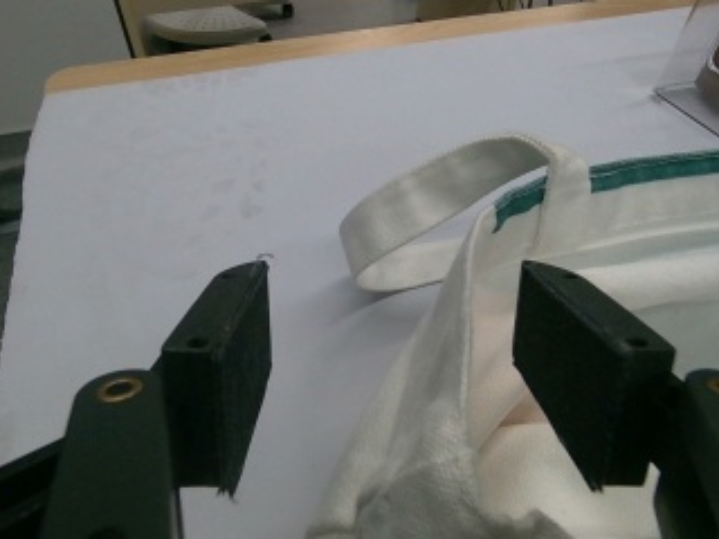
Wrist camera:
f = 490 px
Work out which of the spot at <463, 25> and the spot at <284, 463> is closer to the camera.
In the depth comparison of the spot at <463, 25> and the spot at <284, 463>, the closer one is the spot at <284, 463>.
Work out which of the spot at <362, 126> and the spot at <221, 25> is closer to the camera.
In the depth comparison of the spot at <362, 126> and the spot at <221, 25>, the closer one is the spot at <362, 126>.
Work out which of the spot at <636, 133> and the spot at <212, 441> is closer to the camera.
In the depth comparison of the spot at <636, 133> and the spot at <212, 441>, the closer one is the spot at <212, 441>.
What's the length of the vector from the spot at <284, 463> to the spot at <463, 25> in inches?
The distance from the spot at <284, 463> to the spot at <463, 25> is 17.6 inches.
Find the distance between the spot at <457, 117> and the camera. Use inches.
Seen from the camera, the spot at <457, 117> lies at a depth of 13.7 inches.
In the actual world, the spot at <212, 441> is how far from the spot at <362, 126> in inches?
The spot at <212, 441> and the spot at <362, 126> are 11.5 inches apart.
